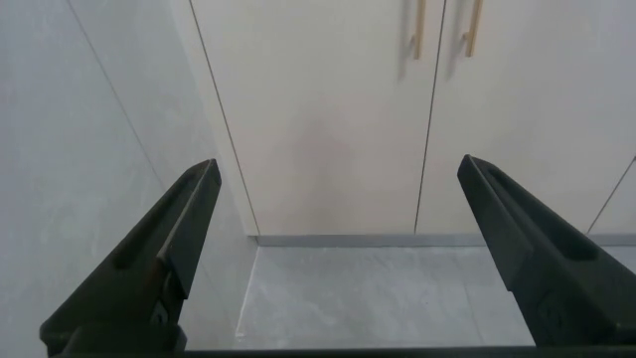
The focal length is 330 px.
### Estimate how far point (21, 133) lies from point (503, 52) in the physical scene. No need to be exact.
66 cm

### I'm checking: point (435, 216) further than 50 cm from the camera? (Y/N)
Y

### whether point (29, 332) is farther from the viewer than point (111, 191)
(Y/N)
N

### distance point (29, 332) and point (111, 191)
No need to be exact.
16 cm

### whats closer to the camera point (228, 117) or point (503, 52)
point (503, 52)

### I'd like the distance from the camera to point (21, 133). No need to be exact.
28 cm

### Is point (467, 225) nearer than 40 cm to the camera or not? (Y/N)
N

